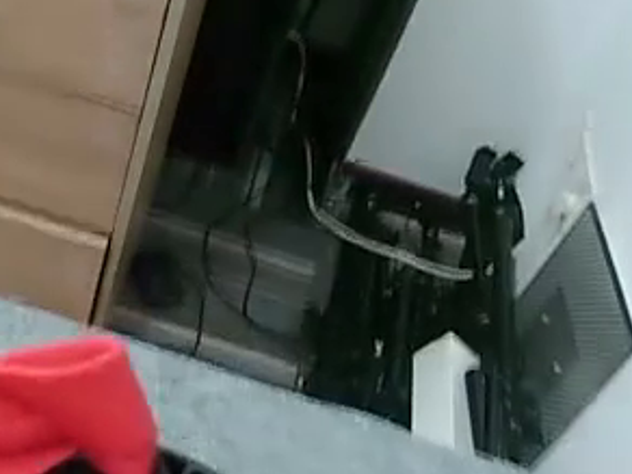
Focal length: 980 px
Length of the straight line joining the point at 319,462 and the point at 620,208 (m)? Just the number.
0.82
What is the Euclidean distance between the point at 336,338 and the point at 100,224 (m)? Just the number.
0.35
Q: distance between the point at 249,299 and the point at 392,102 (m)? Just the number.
0.35
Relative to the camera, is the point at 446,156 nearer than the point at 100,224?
no
